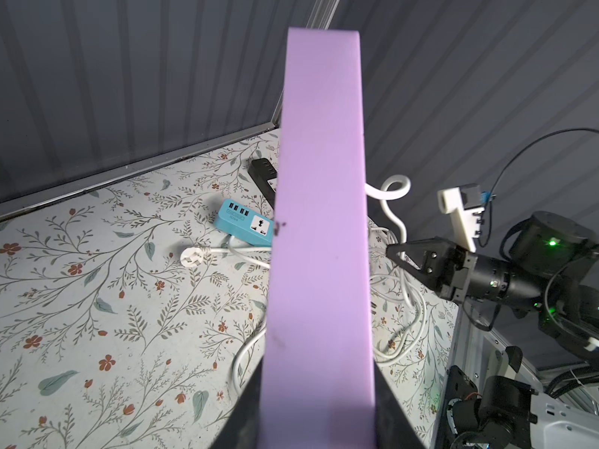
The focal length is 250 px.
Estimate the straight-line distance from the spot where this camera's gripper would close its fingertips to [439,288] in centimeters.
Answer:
30.5

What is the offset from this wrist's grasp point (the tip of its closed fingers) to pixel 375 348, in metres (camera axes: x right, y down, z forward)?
(0.147, 0.182, 0.401)

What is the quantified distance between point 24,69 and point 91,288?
0.259 m

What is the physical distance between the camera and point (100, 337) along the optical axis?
0.343m

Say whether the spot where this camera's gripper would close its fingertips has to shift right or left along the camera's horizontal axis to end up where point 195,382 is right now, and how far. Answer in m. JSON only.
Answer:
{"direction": "left", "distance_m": 0.148}

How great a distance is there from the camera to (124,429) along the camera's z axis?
1.006 ft

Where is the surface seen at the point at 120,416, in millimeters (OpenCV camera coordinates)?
(-210, 213, 312)

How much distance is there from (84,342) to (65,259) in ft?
0.380

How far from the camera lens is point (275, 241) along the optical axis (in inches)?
3.13

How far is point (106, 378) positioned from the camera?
325mm

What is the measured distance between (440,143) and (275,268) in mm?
616

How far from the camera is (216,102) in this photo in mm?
566

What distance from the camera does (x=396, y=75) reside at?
21.94 inches

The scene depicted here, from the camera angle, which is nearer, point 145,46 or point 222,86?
point 145,46

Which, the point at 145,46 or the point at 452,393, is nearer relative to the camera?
the point at 145,46

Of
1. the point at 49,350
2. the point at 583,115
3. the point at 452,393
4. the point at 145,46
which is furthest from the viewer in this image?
the point at 452,393

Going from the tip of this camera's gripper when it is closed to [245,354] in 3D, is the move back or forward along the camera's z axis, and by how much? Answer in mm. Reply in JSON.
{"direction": "forward", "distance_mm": 304}

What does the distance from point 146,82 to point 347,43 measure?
44.4cm

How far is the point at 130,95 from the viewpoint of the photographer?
1.377 ft

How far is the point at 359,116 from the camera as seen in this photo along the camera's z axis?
0.293 feet

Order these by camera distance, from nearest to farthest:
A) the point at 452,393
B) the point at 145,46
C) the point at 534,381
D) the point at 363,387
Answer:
the point at 363,387 → the point at 145,46 → the point at 452,393 → the point at 534,381

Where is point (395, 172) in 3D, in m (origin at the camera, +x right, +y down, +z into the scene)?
(0.256, -0.129, 0.655)

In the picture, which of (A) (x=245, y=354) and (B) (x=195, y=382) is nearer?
(B) (x=195, y=382)

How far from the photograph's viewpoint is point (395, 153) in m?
0.632

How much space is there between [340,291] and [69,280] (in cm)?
43.6

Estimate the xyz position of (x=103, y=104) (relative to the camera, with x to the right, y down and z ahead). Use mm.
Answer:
(-295, -170, 401)

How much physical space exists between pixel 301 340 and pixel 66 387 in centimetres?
38.5
